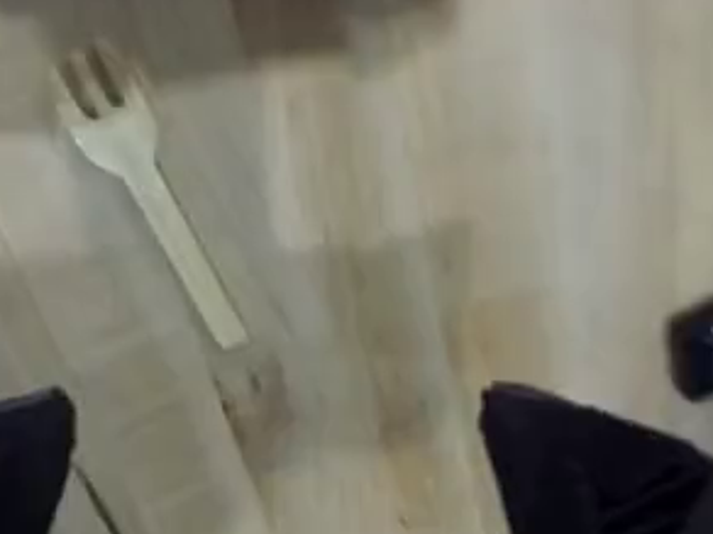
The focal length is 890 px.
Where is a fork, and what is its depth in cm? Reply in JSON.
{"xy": [101, 101], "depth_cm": 27.2}
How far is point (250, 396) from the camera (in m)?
0.34
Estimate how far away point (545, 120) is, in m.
0.31
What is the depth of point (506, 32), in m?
0.29
